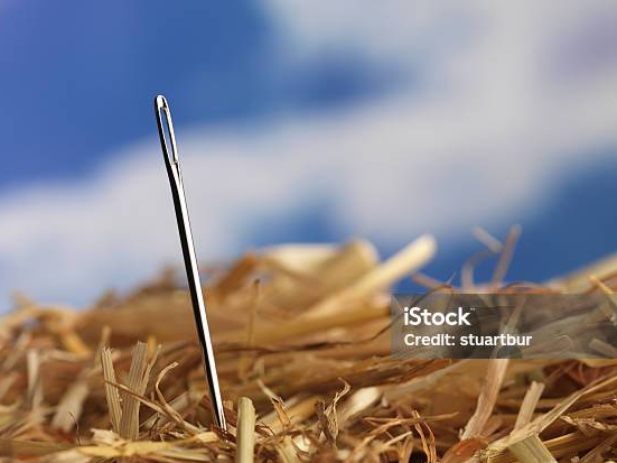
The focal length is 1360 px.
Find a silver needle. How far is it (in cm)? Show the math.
Location: (189, 255)
Opposite edges: (158, 95), (223, 429)
Apparent span = √((223 - 158)² + (429 - 95)²) = 340 px
Actual span ≈ 4.8 cm
Depth = focal length × actual span / apparent span = 1360 × 4.8 / 340 = 19.2 cm
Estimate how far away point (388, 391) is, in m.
0.226
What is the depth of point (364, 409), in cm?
21.9
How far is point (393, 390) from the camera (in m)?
0.226
